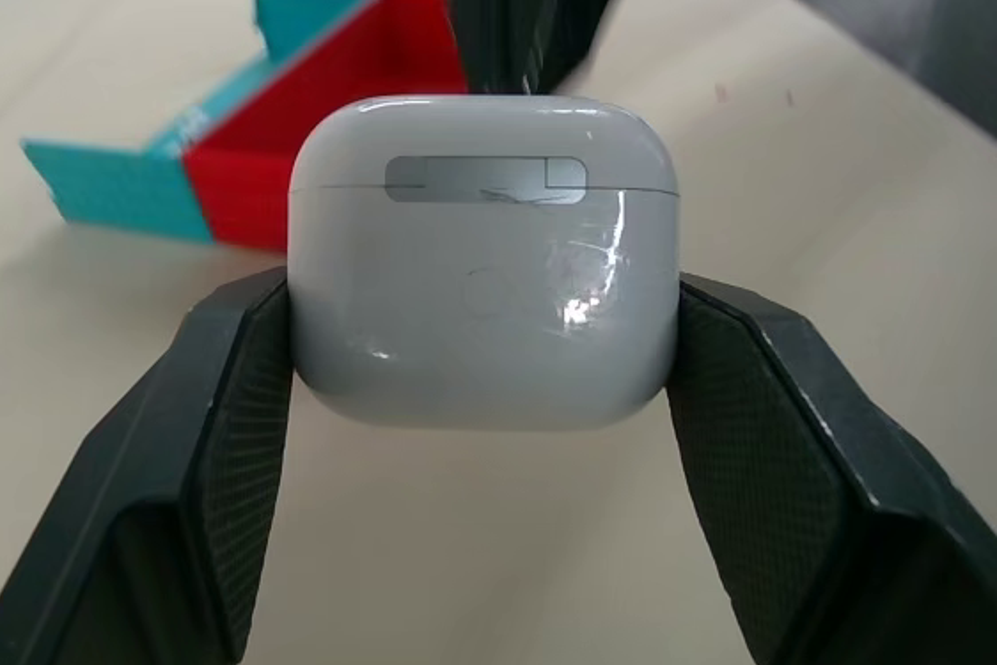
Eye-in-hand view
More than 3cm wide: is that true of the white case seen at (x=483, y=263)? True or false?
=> True.
